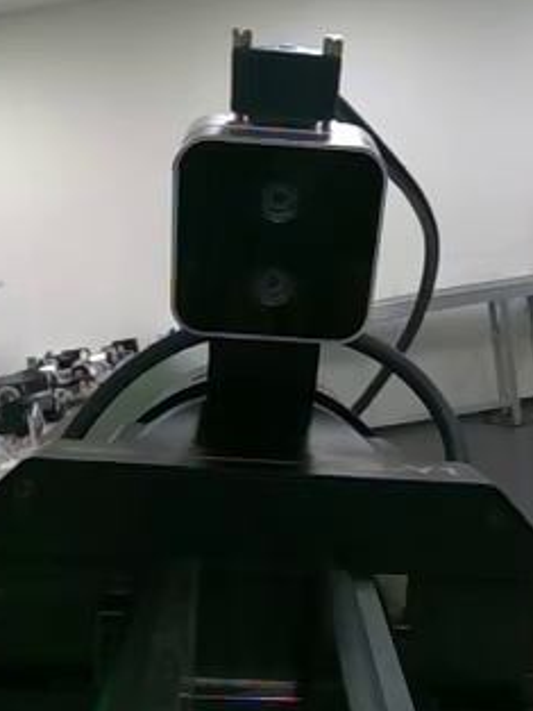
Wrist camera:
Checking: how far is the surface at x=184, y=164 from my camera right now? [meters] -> around 0.17 metres
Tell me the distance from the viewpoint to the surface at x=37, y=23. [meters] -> around 4.74 metres
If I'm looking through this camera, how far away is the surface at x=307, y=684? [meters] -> around 0.17 metres
